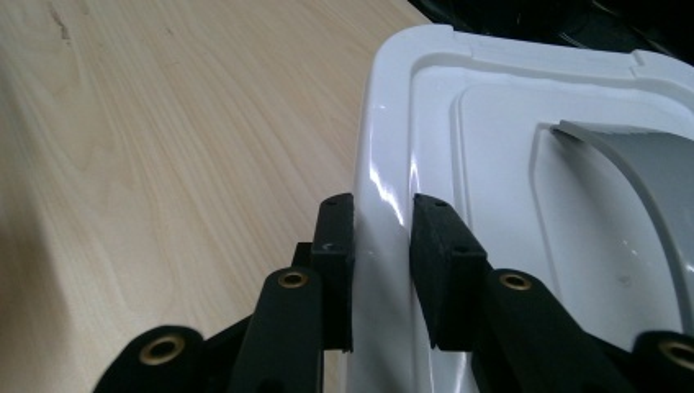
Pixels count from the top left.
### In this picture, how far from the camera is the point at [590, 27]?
1.77 m.

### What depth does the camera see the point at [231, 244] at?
0.24 m.

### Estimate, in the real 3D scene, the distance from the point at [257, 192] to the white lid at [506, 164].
0.17 m.

